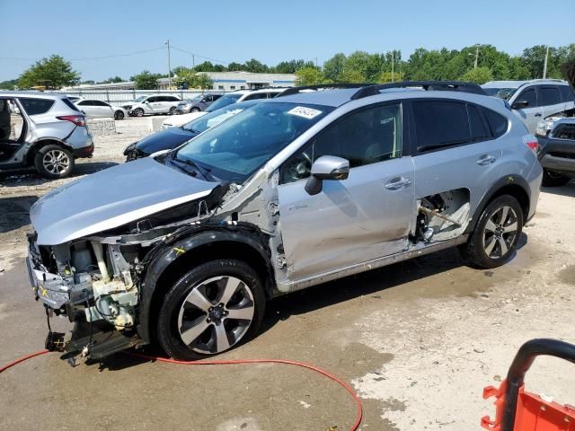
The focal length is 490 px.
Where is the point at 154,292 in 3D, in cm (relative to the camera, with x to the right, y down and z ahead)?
(-87, 50, 318)

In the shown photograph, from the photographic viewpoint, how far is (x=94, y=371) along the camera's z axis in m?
3.45

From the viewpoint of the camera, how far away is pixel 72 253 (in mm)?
3238

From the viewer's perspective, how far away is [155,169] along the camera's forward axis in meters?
4.13

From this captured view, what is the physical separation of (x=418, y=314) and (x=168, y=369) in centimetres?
213

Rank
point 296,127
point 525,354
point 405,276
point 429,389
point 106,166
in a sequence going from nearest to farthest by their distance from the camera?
point 525,354, point 429,389, point 296,127, point 405,276, point 106,166

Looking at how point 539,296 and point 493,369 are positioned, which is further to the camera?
point 539,296

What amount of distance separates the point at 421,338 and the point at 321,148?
168 cm

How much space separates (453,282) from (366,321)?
1.30m

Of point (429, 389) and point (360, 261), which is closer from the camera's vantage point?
point (429, 389)

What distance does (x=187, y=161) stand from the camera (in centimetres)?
426

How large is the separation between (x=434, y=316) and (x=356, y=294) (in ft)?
2.47

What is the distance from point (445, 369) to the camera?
3.40 metres

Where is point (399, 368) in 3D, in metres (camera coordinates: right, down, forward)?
(0.78, 1.07, 3.42)

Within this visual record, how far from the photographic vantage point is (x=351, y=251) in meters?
3.99

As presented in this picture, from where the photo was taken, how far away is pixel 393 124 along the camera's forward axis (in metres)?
4.24

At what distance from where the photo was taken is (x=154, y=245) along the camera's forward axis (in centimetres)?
328

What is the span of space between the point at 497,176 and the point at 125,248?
3.51 metres

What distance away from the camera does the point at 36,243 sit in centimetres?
342

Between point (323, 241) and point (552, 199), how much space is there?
20.7 ft

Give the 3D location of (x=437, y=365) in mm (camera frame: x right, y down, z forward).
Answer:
(1062, 1055, 3459)

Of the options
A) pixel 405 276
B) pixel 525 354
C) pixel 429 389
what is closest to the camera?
pixel 525 354

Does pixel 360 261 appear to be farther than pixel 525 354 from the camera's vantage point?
Yes
